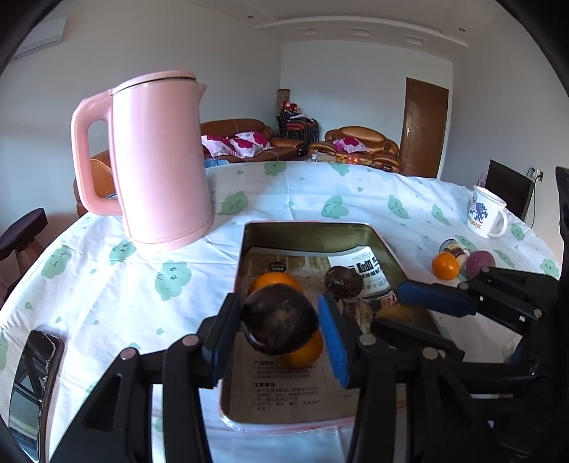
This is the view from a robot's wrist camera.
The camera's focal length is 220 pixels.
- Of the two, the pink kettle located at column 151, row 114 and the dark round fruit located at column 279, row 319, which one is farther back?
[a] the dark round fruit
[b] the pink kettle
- [b] the pink kettle
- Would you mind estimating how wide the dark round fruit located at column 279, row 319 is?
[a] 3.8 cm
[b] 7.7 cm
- [a] 3.8 cm
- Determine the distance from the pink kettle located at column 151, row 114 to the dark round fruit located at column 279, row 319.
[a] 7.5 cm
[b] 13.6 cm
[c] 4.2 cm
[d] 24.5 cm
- [d] 24.5 cm
